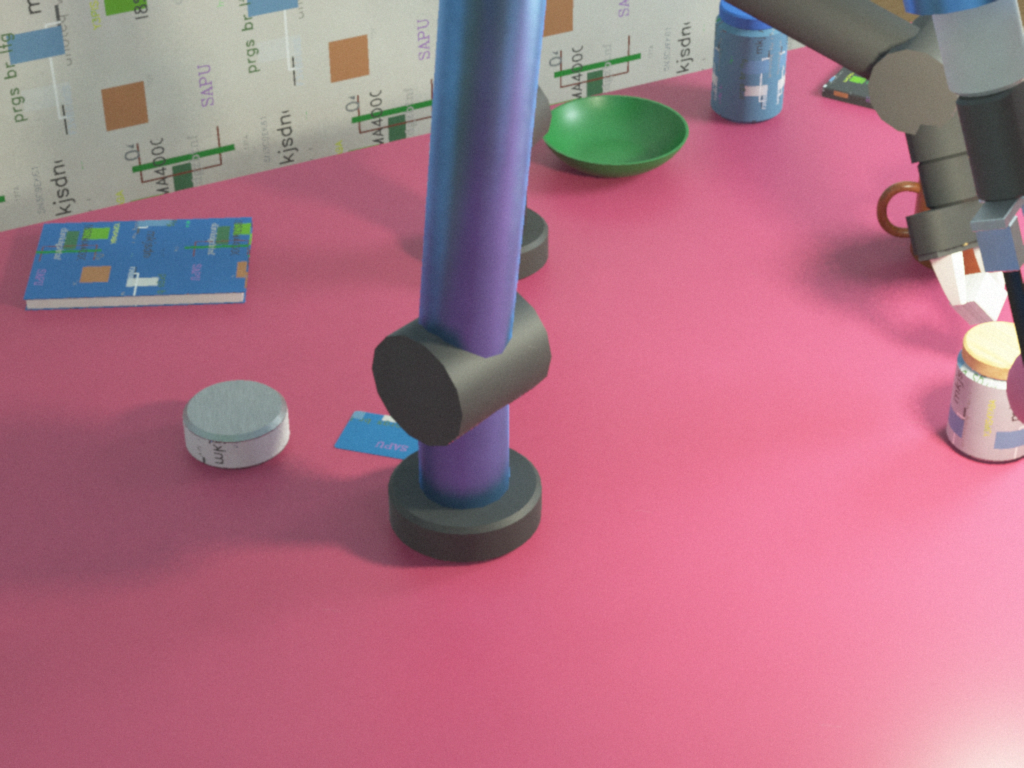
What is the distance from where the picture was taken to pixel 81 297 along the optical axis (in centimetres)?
180.4

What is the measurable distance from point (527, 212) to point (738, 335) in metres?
0.248

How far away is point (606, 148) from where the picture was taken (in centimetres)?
204.9

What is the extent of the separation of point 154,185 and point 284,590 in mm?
951

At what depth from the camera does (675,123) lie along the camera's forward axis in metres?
2.040

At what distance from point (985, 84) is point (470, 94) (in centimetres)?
38.0

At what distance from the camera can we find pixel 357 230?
75.71 inches

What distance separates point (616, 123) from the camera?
207.3 cm

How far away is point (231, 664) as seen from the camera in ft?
4.674

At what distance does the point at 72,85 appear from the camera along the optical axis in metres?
2.211

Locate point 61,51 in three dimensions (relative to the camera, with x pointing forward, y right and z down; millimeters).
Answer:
(2184, -495, -365)

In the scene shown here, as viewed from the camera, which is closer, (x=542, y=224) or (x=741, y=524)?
(x=741, y=524)

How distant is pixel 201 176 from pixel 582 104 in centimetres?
52.0

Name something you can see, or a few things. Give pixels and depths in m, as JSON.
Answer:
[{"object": "jar", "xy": [747, 67], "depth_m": 2.056}, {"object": "bowl", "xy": [615, 135], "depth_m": 2.068}]

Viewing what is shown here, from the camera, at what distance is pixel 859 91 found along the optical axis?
213.5 centimetres

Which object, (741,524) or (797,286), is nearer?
(741,524)

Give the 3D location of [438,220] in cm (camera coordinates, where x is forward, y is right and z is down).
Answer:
(136.7, -5.1, -11.2)

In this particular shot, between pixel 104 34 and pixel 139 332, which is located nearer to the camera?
pixel 139 332
